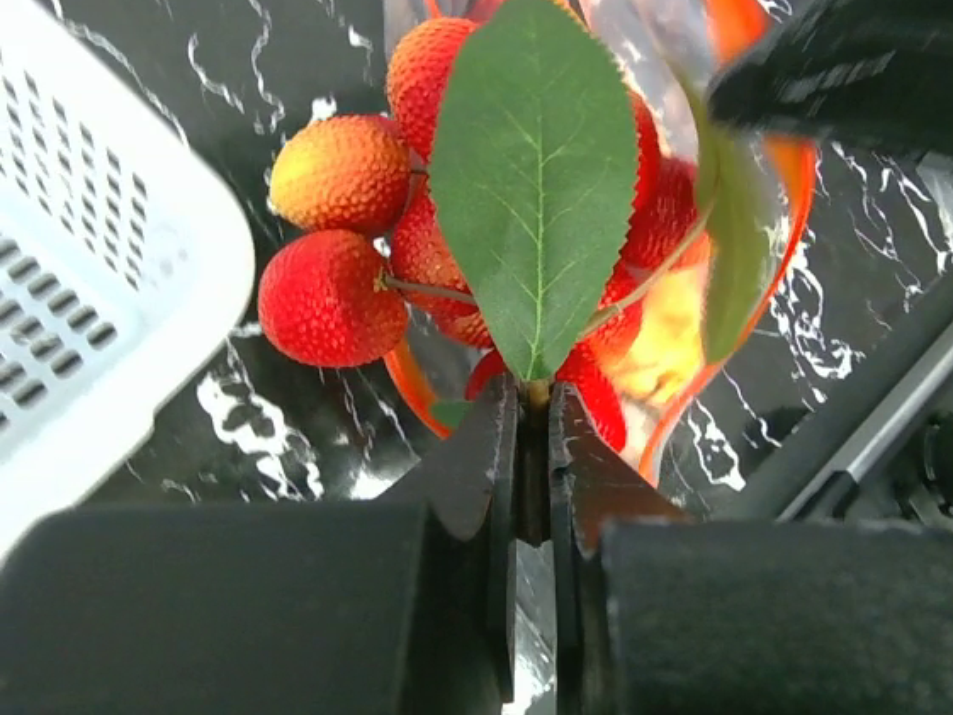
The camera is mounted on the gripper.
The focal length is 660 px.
| estimated width of the serrated green leaf seen at (534, 162) (cm) | 4 |
| more distant: the food seen at (327, 309) or the serrated green leaf seen at (534, 162) | food |
